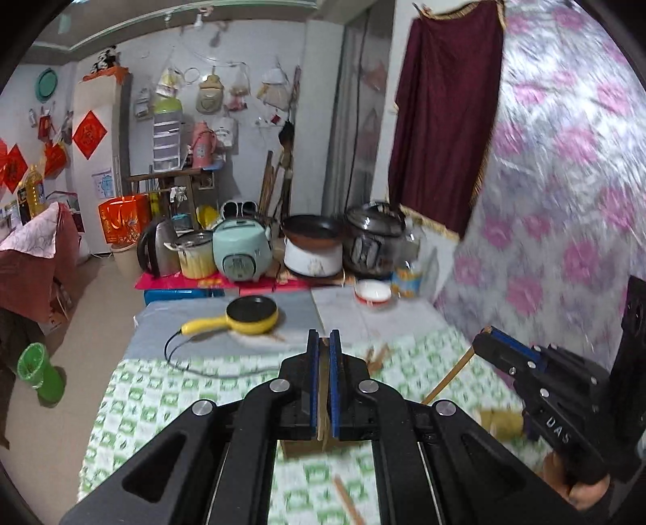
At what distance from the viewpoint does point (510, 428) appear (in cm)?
31.3

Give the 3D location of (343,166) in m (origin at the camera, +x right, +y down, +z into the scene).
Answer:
(0.180, -1.007, 2.141)

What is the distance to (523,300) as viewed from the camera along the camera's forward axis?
1.622 ft

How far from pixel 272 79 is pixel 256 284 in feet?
6.238

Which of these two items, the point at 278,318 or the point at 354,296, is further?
the point at 354,296

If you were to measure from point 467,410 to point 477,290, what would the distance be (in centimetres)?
37.5

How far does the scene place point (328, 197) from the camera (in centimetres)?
227.1

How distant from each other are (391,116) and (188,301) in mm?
1200

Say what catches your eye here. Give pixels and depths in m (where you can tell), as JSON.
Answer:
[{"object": "chopstick", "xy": [323, 408]}, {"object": "green-checked bench", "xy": [145, 404], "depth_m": 0.369}, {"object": "yellow pan", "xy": [250, 319], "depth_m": 0.637}, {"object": "wooden utensil holder", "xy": [307, 448], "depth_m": 0.325}]

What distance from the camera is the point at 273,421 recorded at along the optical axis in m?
0.063

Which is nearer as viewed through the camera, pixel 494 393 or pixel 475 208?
pixel 494 393

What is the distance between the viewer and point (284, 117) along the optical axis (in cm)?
187.9

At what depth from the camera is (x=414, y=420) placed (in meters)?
0.064

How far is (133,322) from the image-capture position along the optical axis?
113.8 cm

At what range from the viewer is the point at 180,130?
143.9 cm

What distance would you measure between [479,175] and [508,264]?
265 millimetres

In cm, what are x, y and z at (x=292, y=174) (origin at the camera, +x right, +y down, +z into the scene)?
(-28.5, -89.1, 205.9)

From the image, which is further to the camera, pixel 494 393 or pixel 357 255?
pixel 357 255
